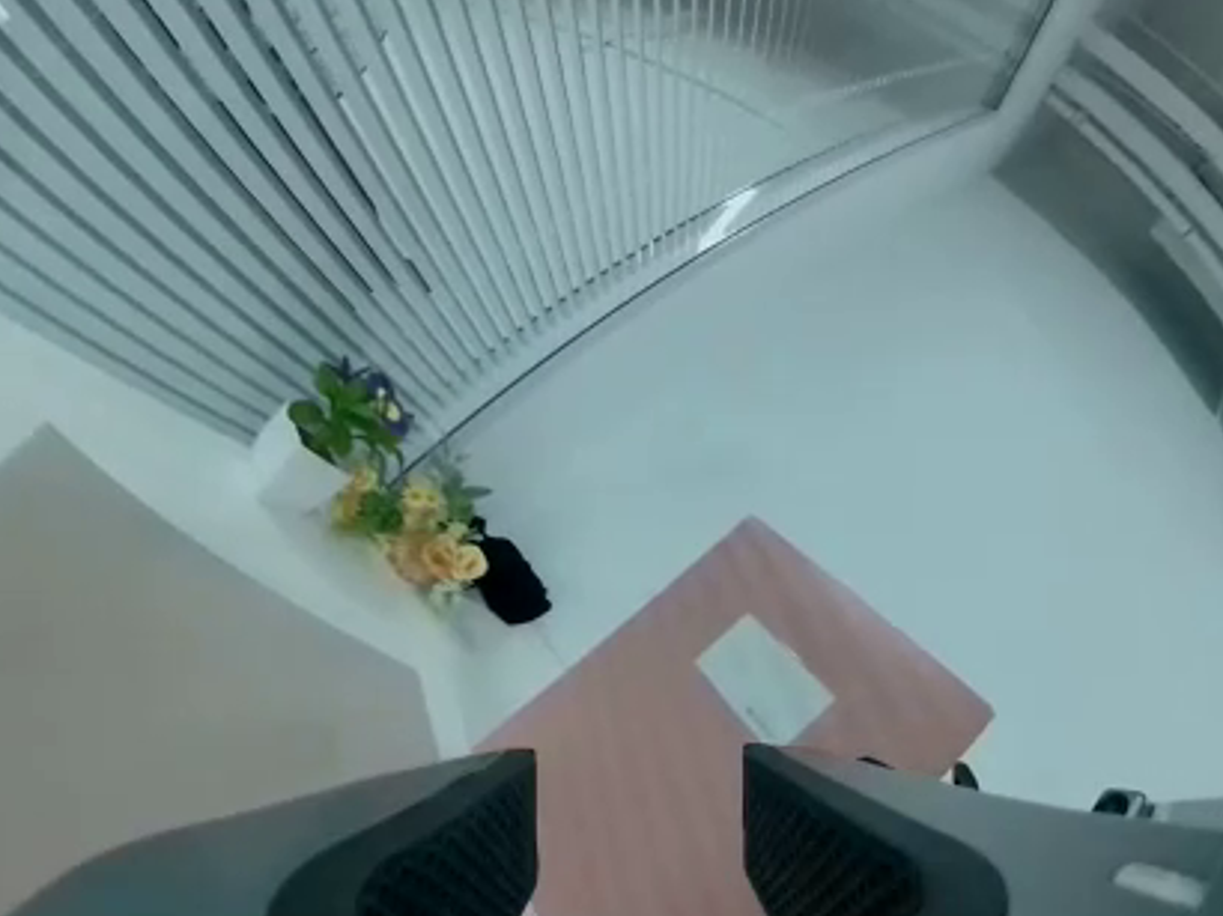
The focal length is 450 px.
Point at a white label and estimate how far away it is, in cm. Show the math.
Position in the image: (750, 666)
Edges: (720, 636), (805, 729)
Size in the image = sqrt((805 - 720)^2 + (729 - 636)^2) = 126 px
Real size ≈ 8.7 cm
Distance from the camera = focal length * real size / size in the image = 450 * 8.7 / 126 = 31.1 cm
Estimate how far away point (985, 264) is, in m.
0.954
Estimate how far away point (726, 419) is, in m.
0.875
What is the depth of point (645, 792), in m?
0.278
